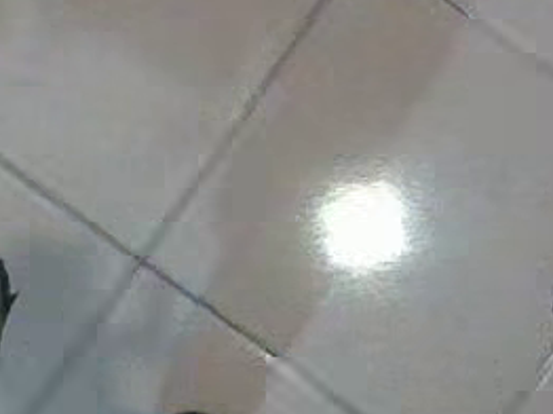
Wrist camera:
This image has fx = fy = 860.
Can you tell how far point <285, 398> is from the camera?

620 mm

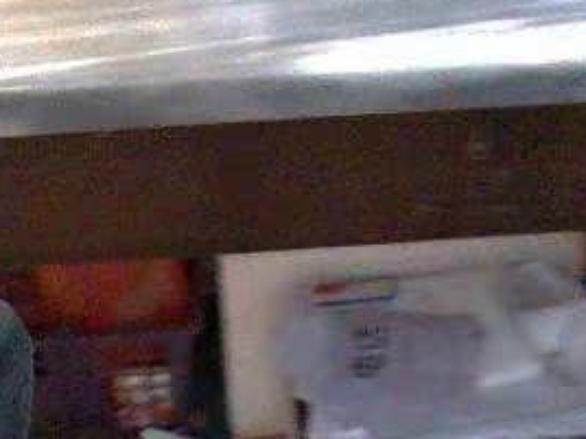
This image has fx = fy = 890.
Can you tell how far point <420, 103> is from the camera?

283 mm

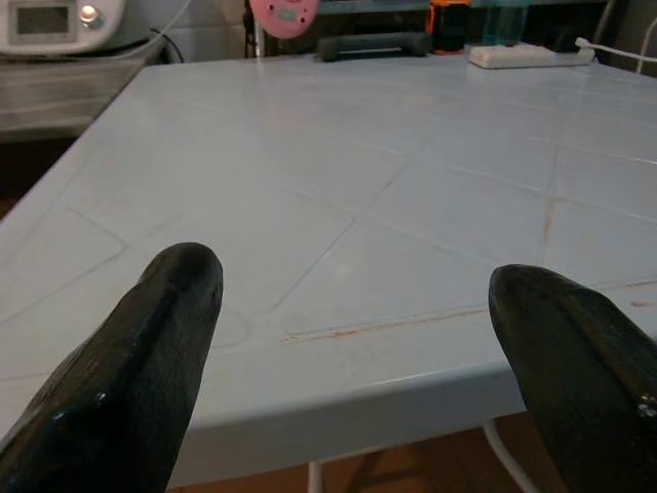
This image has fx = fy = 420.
Can you tell how far point <313, 386> is from the camera?

156 mm

